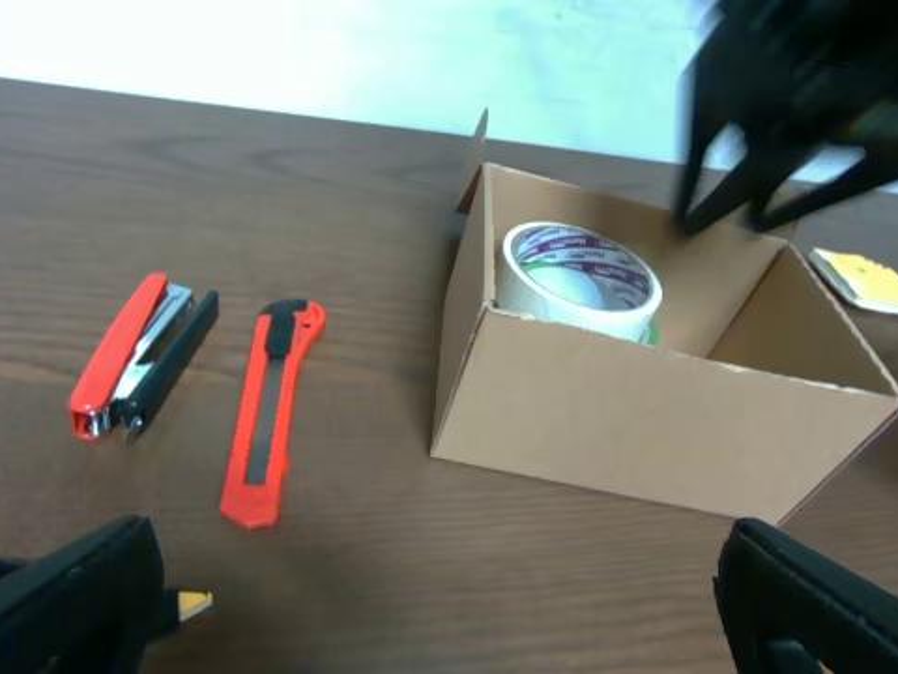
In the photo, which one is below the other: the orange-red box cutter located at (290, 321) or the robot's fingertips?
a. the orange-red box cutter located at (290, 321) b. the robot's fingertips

b. the robot's fingertips

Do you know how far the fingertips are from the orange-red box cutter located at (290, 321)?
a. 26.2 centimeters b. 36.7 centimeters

a. 26.2 centimeters

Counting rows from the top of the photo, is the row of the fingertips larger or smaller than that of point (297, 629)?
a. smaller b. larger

a. smaller

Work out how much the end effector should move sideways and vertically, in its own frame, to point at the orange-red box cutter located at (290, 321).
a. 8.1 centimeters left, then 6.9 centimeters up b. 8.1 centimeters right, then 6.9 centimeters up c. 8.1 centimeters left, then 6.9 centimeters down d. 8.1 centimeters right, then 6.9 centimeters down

c. 8.1 centimeters left, then 6.9 centimeters down

